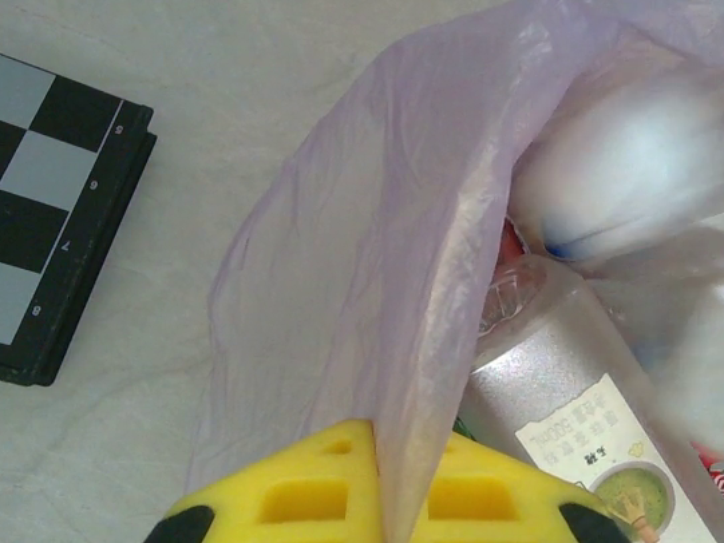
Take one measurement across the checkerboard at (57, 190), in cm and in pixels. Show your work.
Actual size ≈ 18.2 cm
Edges: (57, 75), (57, 372)
Size in the image = 372 - 75 = 297 px
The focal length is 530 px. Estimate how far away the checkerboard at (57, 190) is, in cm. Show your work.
Depth = focal length · actual size / size in the image = 530 · 18.2 / 297 = 32.5 cm
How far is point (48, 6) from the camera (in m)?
0.371
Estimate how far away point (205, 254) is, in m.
0.366
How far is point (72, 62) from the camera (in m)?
0.368
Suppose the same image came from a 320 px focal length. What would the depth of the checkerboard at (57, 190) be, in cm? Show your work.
Depth = focal length · actual size / size in the image = 320 · 18.2 / 297 = 19.6 cm
